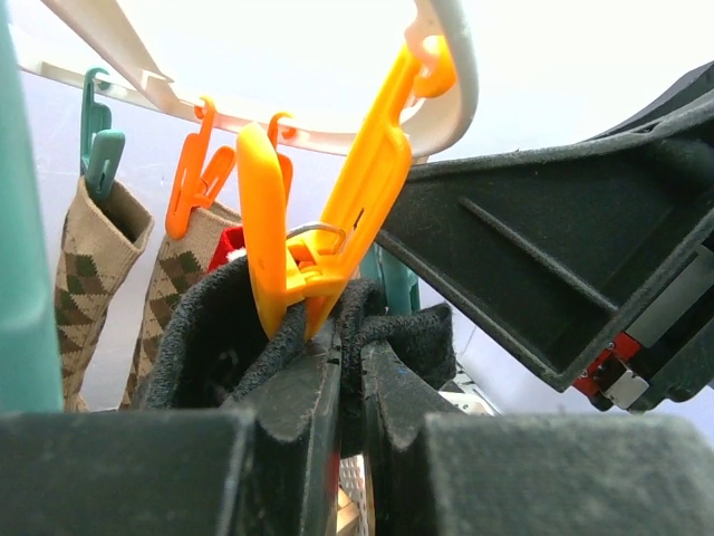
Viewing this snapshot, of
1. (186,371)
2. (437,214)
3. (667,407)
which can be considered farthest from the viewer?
(667,407)

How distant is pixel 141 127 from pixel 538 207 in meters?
0.43

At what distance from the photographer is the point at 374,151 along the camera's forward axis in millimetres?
101

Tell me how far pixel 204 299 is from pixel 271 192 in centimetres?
3.2

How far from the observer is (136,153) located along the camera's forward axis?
46.3 centimetres

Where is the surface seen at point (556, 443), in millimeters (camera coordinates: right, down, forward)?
(13, 12, 32)

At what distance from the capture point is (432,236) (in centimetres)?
13.4

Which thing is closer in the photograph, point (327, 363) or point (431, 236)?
point (327, 363)

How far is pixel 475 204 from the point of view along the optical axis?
0.423 ft

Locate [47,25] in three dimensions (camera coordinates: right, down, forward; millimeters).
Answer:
(-250, -196, 387)

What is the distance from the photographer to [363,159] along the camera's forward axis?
0.340 ft

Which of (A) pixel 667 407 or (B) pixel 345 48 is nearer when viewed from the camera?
(B) pixel 345 48

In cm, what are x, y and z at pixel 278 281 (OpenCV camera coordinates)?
(-1.7, 0.3, 10.2)

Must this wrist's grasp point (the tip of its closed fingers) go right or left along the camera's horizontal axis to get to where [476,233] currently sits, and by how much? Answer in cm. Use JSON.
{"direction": "right", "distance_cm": 3.4}

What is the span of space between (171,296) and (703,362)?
0.27 m

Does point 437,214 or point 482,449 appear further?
point 437,214

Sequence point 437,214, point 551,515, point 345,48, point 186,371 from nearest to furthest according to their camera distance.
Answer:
point 551,515 → point 186,371 → point 437,214 → point 345,48

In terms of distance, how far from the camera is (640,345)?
125mm

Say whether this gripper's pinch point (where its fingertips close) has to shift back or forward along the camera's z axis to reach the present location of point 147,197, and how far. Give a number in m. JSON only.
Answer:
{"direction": "forward", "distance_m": 0.337}

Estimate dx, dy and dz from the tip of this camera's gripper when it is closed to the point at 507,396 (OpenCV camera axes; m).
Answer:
(0.266, 0.207, 0.692)

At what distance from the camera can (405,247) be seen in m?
0.14

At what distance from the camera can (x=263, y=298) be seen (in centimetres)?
10.4

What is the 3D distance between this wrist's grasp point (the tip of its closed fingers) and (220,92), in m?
0.41

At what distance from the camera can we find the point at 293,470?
45 mm

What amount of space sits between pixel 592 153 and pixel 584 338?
4.6 centimetres

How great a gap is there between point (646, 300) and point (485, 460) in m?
0.10

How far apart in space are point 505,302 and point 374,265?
39 mm
